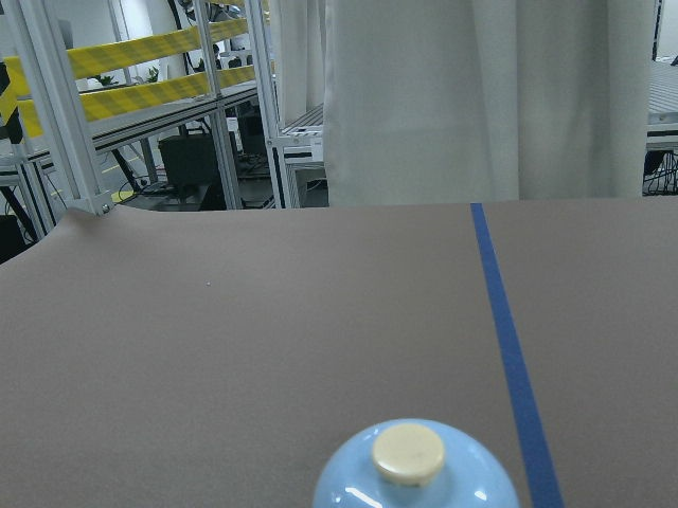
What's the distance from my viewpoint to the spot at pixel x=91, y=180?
~51.2 cm
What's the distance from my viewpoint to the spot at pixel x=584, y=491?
~17.5 cm
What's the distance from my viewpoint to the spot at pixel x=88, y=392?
~26.1 cm
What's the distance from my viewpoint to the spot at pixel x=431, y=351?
~26.2 cm
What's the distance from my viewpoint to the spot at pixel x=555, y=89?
~92.6 cm
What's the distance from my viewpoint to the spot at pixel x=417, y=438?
~16.7 cm
